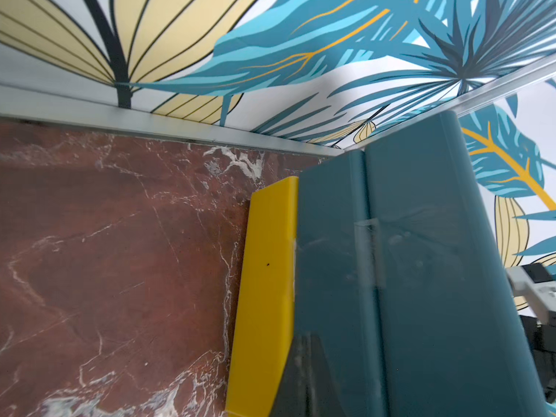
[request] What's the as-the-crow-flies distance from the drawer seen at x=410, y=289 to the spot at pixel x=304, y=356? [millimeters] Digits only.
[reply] 104
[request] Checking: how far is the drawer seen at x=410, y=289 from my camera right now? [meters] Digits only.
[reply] 0.150
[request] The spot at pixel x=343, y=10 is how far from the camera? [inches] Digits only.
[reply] 7.9
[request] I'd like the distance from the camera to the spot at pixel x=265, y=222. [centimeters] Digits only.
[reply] 26.5
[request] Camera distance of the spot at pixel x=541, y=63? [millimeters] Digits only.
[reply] 393
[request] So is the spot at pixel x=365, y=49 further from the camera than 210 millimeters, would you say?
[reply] yes
